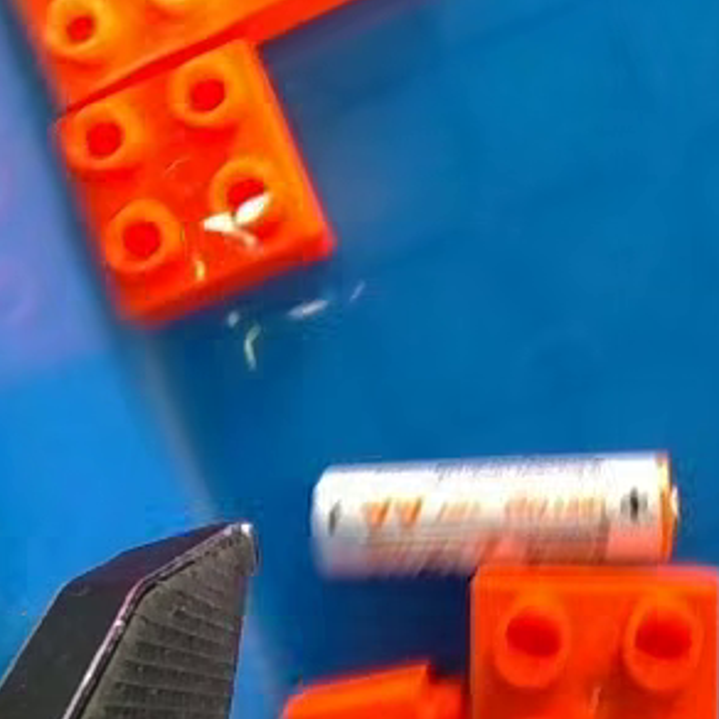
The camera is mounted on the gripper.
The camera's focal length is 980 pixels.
Relative to the camera, where is the white battery? Axes are x forward, y right, z up; units are inches. (4.9, 0.0, -0.1)
